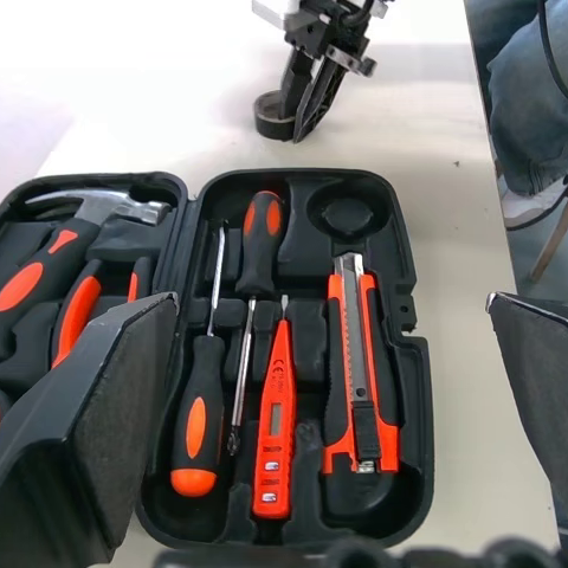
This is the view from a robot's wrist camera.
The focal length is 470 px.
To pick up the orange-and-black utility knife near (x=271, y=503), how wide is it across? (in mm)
About 17 millimetres.
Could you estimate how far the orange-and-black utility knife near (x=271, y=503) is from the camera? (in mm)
About 202 millimetres.
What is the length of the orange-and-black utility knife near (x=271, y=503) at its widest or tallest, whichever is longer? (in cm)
About 9.9 centimetres.
